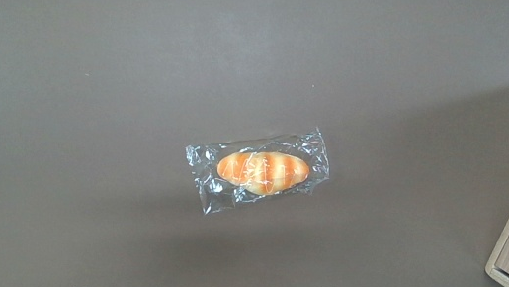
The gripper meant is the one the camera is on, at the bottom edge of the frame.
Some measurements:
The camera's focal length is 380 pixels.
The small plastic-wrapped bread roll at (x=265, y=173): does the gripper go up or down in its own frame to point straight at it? down
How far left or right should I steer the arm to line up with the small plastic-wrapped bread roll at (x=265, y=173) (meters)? right 0.066 m
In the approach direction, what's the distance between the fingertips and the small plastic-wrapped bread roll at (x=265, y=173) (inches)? 15.4 in
